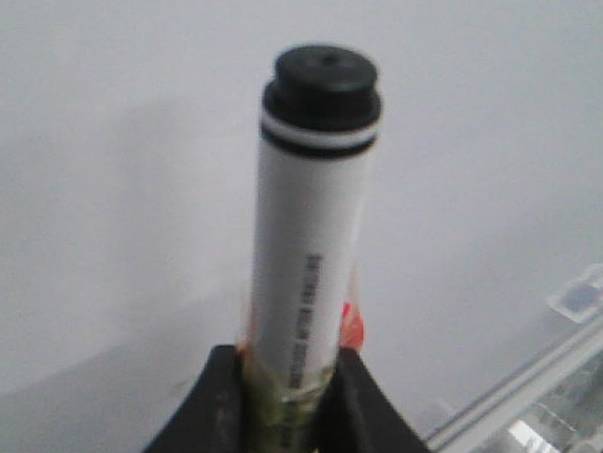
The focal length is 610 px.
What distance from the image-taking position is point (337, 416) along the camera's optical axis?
92 mm

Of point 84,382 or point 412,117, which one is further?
point 412,117

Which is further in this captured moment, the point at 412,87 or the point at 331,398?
the point at 412,87

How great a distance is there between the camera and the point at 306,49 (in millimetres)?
77

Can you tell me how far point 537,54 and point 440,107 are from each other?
4.3cm

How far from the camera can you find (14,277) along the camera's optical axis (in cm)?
12.4

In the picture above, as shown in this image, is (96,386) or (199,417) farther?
(96,386)

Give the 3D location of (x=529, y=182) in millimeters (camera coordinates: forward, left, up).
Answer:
(246, -90, 17)

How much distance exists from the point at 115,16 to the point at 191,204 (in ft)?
0.155

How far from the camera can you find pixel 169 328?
0.527ft

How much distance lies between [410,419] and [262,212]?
26.6 cm

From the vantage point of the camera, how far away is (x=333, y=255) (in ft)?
0.284

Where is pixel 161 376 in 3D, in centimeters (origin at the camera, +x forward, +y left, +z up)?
(17.1, 3.9, -4.1)

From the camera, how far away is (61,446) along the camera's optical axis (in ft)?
0.533

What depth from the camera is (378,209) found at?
0.190 meters

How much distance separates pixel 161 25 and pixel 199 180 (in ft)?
0.122

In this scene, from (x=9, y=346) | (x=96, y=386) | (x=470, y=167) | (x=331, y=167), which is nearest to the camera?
(x=331, y=167)

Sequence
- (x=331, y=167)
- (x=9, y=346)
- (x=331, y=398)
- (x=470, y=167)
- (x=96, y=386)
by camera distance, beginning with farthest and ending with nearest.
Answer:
(x=470, y=167), (x=96, y=386), (x=9, y=346), (x=331, y=398), (x=331, y=167)

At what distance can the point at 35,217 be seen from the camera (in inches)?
4.69

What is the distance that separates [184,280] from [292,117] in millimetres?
89

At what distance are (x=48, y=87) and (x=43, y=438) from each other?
9.5 centimetres

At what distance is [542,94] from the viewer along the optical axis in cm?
21.3

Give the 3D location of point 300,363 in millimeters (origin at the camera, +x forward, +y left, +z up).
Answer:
(97, 0, -22)
